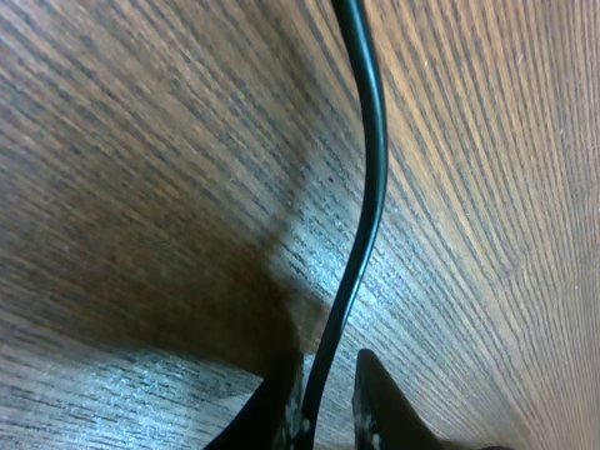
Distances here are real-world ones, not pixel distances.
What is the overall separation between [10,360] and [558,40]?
0.127 meters

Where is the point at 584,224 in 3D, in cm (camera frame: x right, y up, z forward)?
(10.2, 0.0, 13.7)

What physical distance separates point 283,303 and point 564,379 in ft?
0.641

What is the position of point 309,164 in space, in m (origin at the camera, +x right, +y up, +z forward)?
(0.002, 0.011, 0.075)

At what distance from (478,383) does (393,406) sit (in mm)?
109

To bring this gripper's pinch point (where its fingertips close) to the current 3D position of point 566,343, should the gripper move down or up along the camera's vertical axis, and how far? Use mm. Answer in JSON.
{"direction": "down", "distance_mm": 22}

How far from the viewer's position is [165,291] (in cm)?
7.4

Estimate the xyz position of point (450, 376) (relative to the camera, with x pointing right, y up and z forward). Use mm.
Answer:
(54, -54, 140)

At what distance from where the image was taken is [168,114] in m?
0.061

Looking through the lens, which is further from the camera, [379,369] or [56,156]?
[379,369]

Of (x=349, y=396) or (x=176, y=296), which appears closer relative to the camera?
(x=176, y=296)

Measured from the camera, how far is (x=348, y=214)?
3.33 inches

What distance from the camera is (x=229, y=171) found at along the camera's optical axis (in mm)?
69

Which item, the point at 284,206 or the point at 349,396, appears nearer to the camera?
the point at 284,206

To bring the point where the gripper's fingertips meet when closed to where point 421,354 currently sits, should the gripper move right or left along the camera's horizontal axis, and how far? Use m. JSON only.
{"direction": "right", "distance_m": 0.032}

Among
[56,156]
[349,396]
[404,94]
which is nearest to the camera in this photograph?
[56,156]

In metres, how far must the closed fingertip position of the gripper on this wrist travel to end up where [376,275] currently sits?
0.025

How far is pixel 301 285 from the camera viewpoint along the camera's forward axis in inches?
3.46

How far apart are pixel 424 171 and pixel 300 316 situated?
0.141ft

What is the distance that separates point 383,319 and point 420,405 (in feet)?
0.176

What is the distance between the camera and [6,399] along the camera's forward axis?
69 mm

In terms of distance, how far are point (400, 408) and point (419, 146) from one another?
52mm

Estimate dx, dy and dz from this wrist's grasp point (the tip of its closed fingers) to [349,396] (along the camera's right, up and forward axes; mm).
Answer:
(8, -15, 20)

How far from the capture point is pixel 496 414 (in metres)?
0.178

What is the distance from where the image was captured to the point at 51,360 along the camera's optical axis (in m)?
0.070

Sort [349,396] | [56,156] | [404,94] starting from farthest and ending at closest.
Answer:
[349,396] → [404,94] → [56,156]

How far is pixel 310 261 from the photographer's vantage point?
86 millimetres
